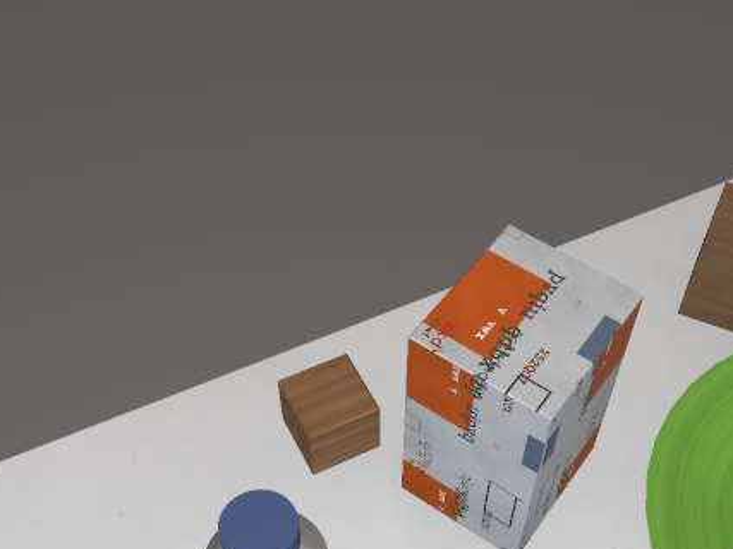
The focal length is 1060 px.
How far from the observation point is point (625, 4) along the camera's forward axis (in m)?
1.823

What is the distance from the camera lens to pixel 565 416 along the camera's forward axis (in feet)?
1.389

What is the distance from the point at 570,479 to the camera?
1.720 ft

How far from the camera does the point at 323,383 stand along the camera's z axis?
1.709 ft

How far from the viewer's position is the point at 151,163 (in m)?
1.575

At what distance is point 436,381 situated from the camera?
43.6 cm

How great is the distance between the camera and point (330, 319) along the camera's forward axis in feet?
4.566

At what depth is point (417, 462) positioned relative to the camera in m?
0.495

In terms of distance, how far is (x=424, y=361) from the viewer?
431 millimetres
